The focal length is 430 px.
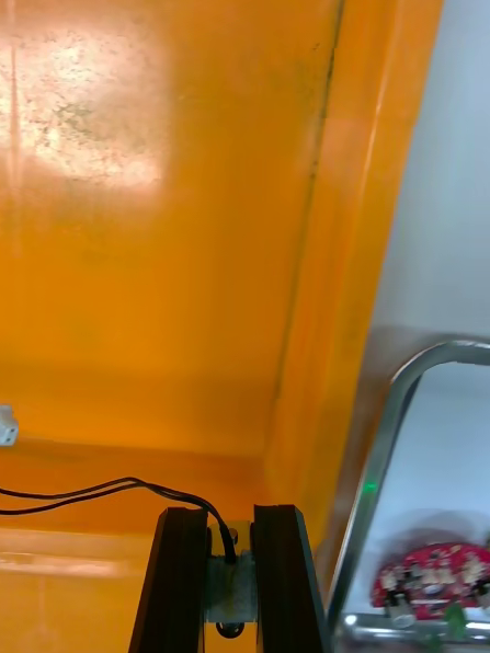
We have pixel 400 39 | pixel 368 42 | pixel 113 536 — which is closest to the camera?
pixel 400 39

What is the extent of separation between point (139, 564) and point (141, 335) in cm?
11.8

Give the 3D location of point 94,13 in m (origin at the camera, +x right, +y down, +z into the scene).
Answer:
(-0.070, -0.147, 0.195)

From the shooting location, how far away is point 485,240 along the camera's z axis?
9.54 inches

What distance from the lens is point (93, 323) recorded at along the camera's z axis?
24.2 centimetres

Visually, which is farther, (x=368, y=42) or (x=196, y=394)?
(x=196, y=394)

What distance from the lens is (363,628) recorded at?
322 mm

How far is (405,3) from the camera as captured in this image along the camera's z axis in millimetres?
145

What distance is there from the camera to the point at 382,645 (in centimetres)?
32.1

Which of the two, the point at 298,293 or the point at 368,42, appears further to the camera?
the point at 298,293

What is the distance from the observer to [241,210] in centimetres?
22.8

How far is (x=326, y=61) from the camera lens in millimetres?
208

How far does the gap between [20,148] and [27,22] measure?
56 millimetres

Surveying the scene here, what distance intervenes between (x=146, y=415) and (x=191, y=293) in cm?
8.2

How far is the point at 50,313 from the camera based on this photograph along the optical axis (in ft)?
0.784

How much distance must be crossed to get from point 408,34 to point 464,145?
9.7 cm

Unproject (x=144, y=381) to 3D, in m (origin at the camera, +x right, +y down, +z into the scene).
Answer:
(-0.060, 0.033, 0.255)

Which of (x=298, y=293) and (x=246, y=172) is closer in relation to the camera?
(x=246, y=172)

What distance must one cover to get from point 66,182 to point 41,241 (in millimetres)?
34

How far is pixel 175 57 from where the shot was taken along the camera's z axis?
0.203 metres

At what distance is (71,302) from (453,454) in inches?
10.07

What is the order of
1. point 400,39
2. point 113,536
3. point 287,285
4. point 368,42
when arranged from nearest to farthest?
point 400,39, point 368,42, point 113,536, point 287,285

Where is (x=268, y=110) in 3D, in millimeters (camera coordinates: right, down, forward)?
(11, -108, 213)
